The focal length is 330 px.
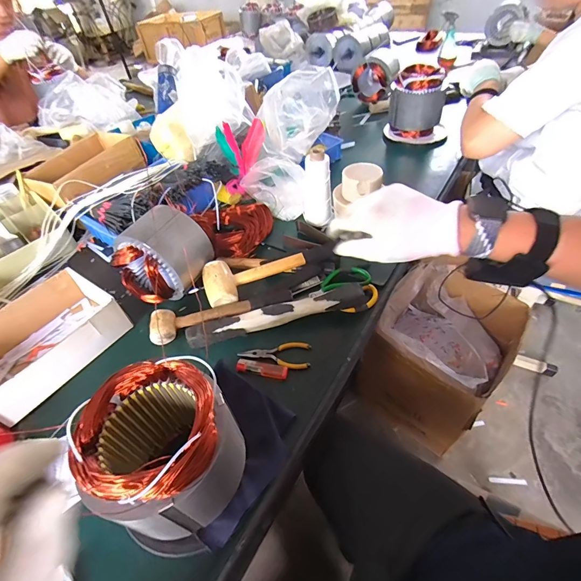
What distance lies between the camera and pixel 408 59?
7.224ft

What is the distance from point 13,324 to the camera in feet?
2.06

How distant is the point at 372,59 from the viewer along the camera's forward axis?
50.17 inches

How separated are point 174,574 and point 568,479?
1279 millimetres

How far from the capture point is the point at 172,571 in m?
0.39

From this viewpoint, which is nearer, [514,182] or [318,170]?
[318,170]

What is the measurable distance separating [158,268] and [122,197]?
1.011ft

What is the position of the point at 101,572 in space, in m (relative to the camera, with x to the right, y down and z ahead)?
(-0.222, 0.331, 0.393)

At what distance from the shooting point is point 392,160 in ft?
3.77

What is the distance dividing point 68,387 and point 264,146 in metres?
0.74

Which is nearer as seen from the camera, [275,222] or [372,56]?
[275,222]

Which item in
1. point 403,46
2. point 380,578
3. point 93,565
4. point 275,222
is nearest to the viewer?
point 93,565

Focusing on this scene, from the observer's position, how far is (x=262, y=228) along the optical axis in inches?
31.22

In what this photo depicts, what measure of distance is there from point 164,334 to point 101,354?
0.431 ft

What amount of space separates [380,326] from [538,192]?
635mm

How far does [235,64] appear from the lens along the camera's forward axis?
147.5cm

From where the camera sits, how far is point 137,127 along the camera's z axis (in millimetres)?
1092

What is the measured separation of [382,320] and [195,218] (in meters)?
0.57

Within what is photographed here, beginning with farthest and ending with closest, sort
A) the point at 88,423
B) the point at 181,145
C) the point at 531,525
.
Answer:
the point at 181,145, the point at 531,525, the point at 88,423

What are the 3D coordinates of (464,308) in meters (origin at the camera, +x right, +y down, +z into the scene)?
(0.580, 0.060, 1.115)

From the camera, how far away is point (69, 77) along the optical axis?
1373 mm

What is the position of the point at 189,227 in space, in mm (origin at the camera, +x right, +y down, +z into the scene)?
(-189, -118, 626)
